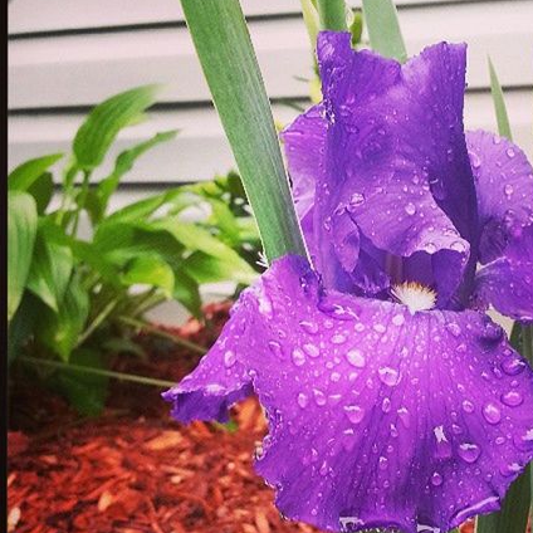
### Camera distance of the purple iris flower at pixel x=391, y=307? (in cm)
That's 42 cm.

